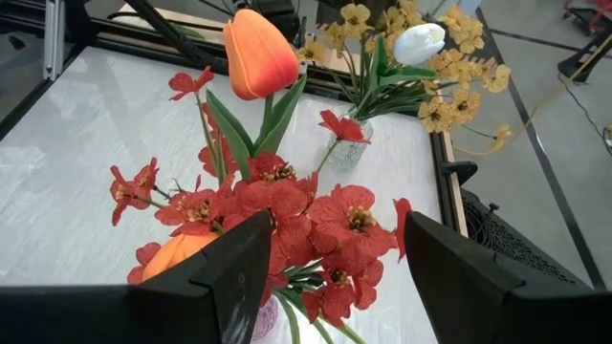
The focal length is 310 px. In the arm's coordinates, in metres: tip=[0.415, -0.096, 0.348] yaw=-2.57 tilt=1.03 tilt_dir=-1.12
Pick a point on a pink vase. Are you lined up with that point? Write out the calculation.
Pink vase: pixel (264, 324)
Where the gripper would land, going straight down: (330, 243)
Error right in the picture ~ -0.005 m
Error up in the picture ~ 0.033 m (as if seen from straight overhead; perspective puts the point's pixel below the landing spot)
Picture right, in the arm's axes = (cos(yaw), sin(yaw)) = (cos(-2.57), sin(-2.57)) = (-0.841, -0.541)
Picture up, in the arm's axes = (-sin(yaw), cos(yaw)) = (0.541, -0.841)
Move = error right * picture right + error up * picture up = -0.005 * (-0.841, -0.541) + 0.033 * (0.541, -0.841) = (0.022, -0.025) m
Goal = tip + move = (0.415, -0.096) + (0.022, -0.025) = (0.437, -0.121) m
Distance to move = sqrt(0.022**2 + (-0.025)**2) = 0.033 m
Lined up (within 0.02 m)? 0.033 >= 0.02, so no
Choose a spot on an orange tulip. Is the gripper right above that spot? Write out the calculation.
Orange tulip: pixel (262, 58)
Where the gripper would land, going straight down: (330, 243)
Error right in the picture ~ -0.037 m
Error up in the picture ~ 0.082 m
Picture right, in the arm's axes = (cos(yaw), sin(yaw)) = (cos(-2.57), sin(-2.57)) = (-0.841, -0.541)
Picture up, in the arm's axes = (-sin(yaw), cos(yaw)) = (0.541, -0.841)
Move = error right * picture right + error up * picture up = -0.037 * (-0.841, -0.541) + 0.082 * (0.541, -0.841) = (0.075, -0.049) m
Goal = tip + move = (0.415, -0.096) + (0.075, -0.049) = (0.490, -0.145) m
Distance to move = sqrt(0.075**2 + (-0.049)**2) = 0.090 m
Lined up (within 0.02 m)? 0.090 >= 0.02, so no
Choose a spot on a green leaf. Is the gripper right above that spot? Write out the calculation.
Green leaf: pixel (283, 108)
Where the gripper would land, going straight down: (330, 243)
Error right in the picture ~ -0.022 m
Error up in the picture ~ 0.089 m
Picture right, in the arm's axes = (cos(yaw), sin(yaw)) = (cos(-2.57), sin(-2.57)) = (-0.841, -0.541)
Picture up, in the arm's axes = (-sin(yaw), cos(yaw)) = (0.541, -0.841)
Move = error right * picture right + error up * picture up = -0.022 * (-0.841, -0.541) + 0.089 * (0.541, -0.841) = (0.067, -0.063) m
Goal = tip + move = (0.415, -0.096) + (0.067, -0.063) = (0.482, -0.159) m
Distance to move = sqrt(0.067**2 + (-0.063)**2) = 0.092 m
Lined up (within 0.02 m)? 0.092 >= 0.02, so no
